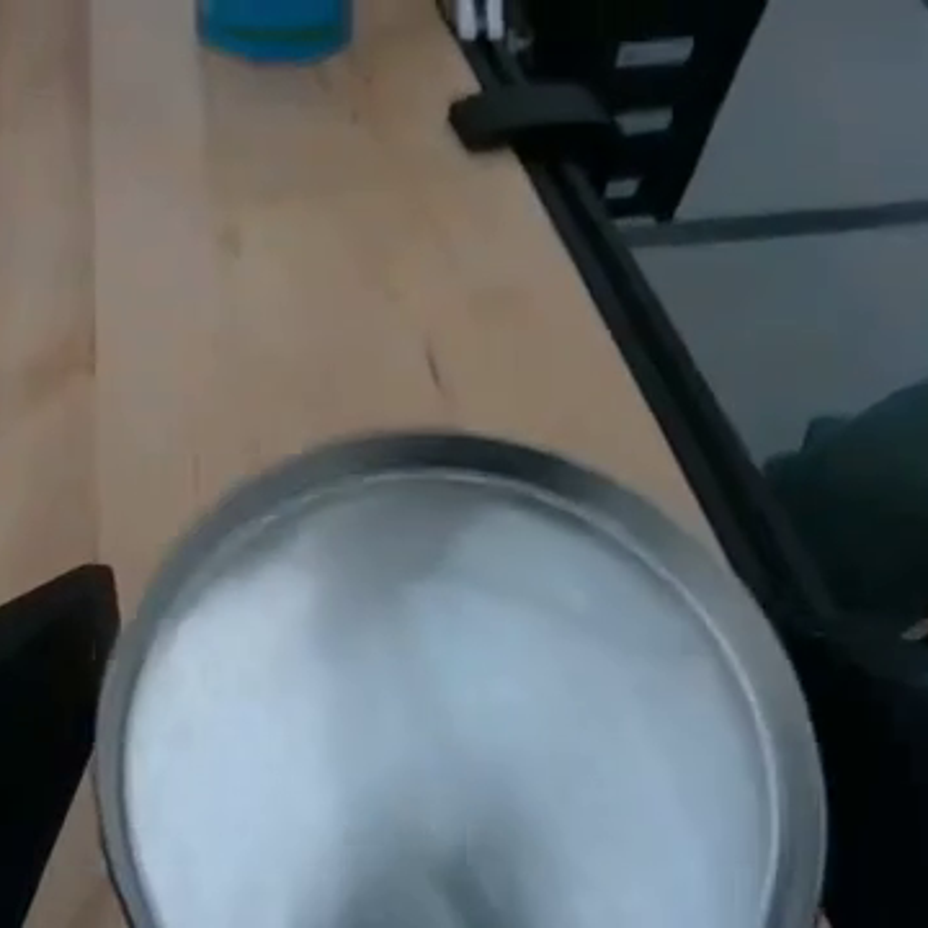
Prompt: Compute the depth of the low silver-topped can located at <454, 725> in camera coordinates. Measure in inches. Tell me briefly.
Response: 3.3 inches from the camera.

